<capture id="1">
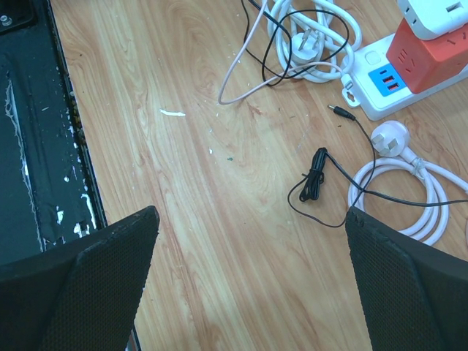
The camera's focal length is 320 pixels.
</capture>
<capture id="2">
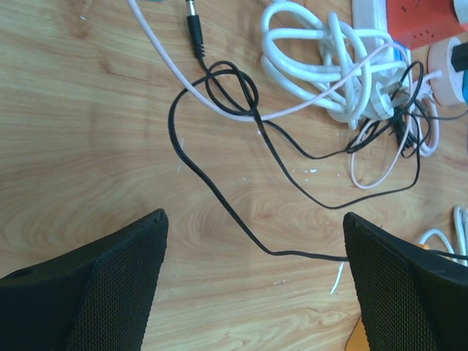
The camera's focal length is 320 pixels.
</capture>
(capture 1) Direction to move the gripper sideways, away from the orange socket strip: left.
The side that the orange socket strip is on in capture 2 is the right.
